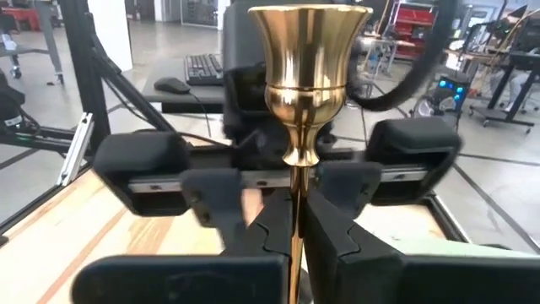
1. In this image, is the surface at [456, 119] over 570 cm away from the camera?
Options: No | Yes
No
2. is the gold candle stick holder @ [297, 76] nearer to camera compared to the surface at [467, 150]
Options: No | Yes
Yes
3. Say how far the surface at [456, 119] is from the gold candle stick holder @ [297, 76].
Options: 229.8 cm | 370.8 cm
370.8 cm
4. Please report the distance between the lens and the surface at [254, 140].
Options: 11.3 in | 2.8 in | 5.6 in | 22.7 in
5.6 in
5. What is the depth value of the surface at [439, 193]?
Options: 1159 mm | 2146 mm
2146 mm
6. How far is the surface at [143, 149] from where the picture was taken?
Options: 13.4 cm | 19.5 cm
13.4 cm
